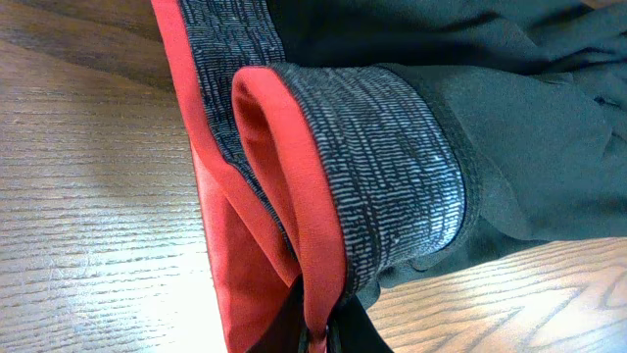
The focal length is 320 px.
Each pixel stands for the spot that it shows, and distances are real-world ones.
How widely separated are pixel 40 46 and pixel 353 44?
0.136 meters

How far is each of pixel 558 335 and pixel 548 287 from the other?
7.5cm

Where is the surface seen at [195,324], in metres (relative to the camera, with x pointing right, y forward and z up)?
(-0.062, 0.163, -0.076)

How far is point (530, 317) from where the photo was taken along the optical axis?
0.304 metres

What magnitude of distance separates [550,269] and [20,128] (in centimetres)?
39.7

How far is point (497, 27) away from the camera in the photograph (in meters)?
0.208

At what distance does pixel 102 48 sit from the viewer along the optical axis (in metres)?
0.125

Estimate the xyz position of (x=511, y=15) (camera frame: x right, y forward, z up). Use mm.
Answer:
(134, 216, 111)

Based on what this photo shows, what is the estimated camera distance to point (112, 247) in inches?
5.52

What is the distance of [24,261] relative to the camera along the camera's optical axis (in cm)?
12.8

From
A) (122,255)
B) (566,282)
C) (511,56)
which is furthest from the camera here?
(566,282)

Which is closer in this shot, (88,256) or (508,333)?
(88,256)

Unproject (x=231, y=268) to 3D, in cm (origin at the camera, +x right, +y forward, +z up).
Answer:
(-3.8, 14.2, -4.1)

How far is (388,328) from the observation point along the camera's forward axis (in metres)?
0.224

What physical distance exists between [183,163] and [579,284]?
15.94 inches

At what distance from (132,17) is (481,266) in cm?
28.0

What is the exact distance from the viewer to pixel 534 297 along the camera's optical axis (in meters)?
0.300

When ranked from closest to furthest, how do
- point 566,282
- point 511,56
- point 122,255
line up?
point 122,255
point 511,56
point 566,282

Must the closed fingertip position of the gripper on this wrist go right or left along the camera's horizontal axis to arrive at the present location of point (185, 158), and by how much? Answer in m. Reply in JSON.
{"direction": "left", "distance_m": 0.059}

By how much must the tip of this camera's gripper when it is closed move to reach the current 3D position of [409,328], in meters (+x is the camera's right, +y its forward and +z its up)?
(0.071, 0.139, -0.078)

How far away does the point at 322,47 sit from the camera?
0.164 metres

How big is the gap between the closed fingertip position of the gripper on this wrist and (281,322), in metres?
0.030

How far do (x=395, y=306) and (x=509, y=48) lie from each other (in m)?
0.196

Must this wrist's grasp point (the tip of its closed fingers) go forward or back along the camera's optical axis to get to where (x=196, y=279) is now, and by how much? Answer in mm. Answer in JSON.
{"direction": "forward", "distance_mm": 64}

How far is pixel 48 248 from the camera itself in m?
0.130

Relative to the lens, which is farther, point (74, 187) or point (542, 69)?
point (542, 69)

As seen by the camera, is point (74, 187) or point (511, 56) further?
point (511, 56)
